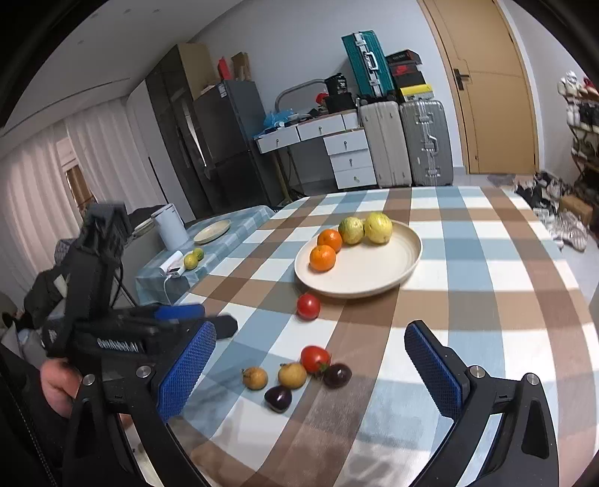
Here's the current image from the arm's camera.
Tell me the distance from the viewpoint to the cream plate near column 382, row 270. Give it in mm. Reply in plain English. Close to 324mm.
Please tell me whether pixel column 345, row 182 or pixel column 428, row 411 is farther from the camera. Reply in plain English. I'd go with pixel column 345, row 182.
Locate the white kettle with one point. column 170, row 227
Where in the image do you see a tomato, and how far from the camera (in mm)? column 315, row 359, 208mm
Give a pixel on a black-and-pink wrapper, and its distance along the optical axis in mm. I can't tell, because I don't see any black-and-pink wrapper.
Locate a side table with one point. column 210, row 255
